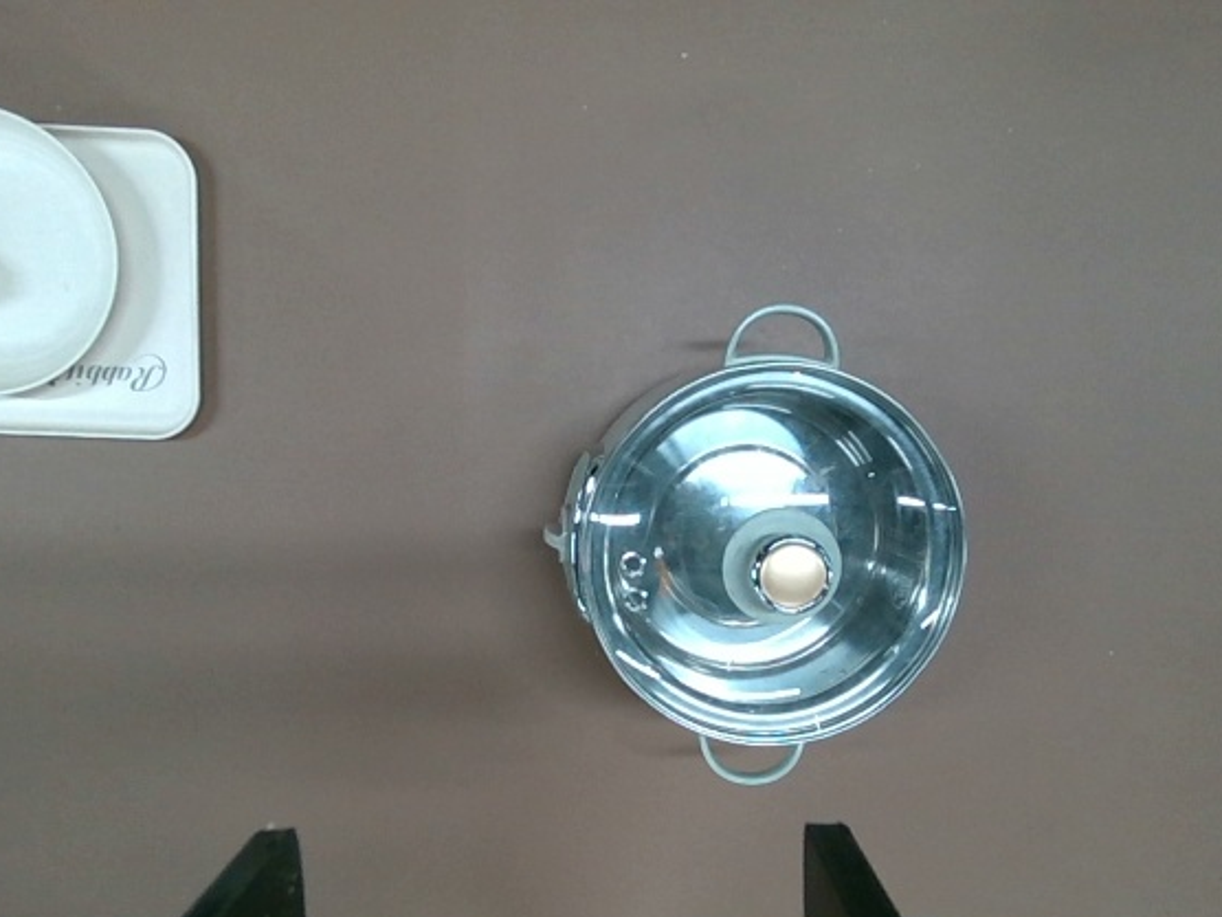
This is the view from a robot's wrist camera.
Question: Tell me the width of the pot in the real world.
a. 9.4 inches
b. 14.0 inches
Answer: a

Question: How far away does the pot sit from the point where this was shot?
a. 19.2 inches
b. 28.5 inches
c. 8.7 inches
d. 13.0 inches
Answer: a

